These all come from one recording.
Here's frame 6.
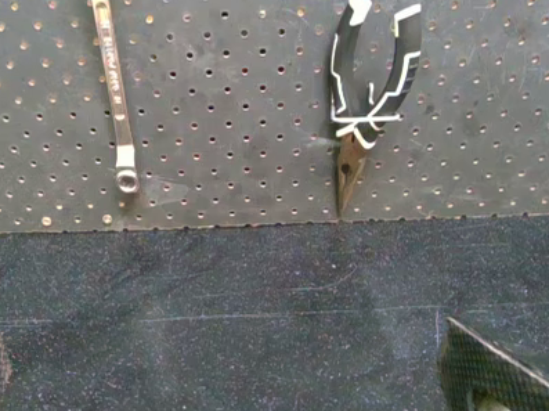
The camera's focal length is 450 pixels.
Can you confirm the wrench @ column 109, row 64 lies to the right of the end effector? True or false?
False
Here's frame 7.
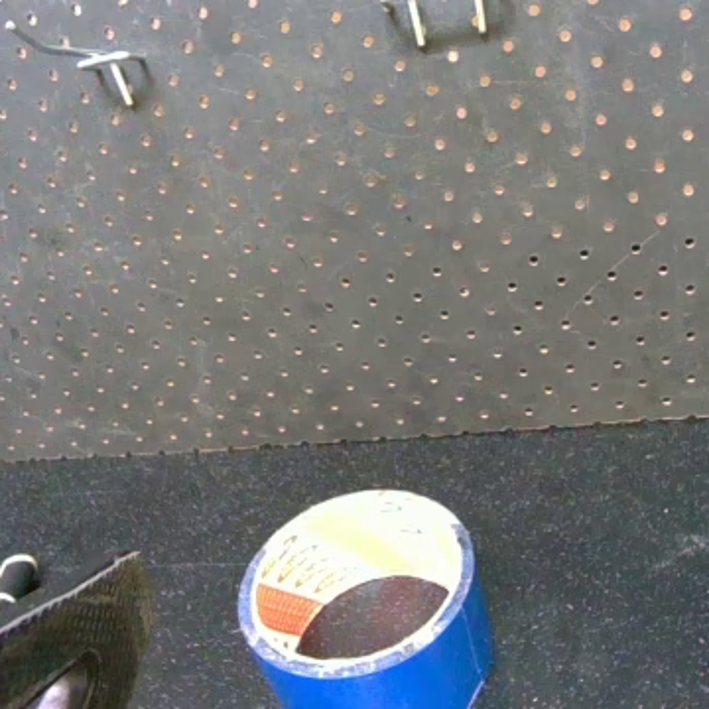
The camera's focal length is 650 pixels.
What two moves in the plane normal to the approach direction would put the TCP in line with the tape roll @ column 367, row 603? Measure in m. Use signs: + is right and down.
(-0.038, +0.159)
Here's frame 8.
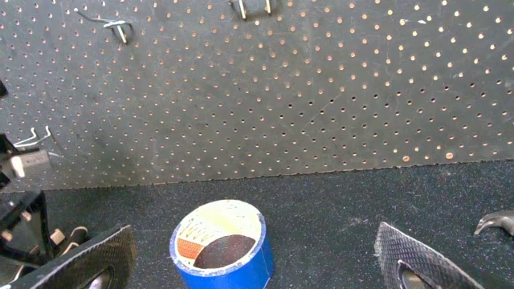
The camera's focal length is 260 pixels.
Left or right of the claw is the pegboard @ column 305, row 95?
right
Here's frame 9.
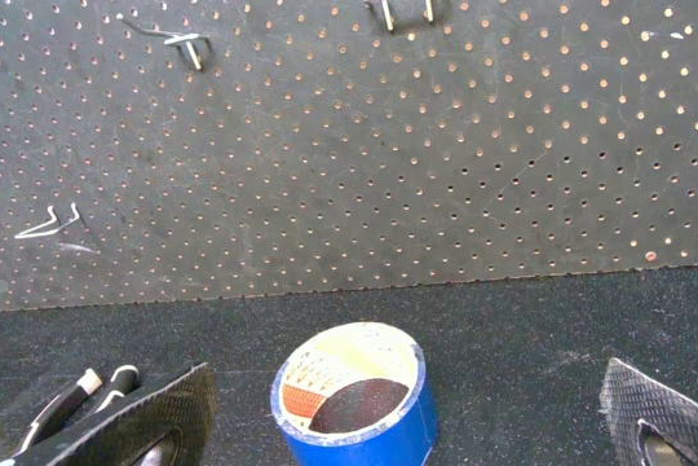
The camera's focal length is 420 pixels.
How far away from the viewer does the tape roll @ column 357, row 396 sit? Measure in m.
0.288
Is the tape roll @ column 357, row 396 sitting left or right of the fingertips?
left
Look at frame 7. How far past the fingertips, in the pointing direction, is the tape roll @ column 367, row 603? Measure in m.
0.129
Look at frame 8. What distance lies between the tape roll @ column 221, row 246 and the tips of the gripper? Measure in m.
0.208
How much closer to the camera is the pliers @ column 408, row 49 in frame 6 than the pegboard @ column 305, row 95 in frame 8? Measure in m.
0.050
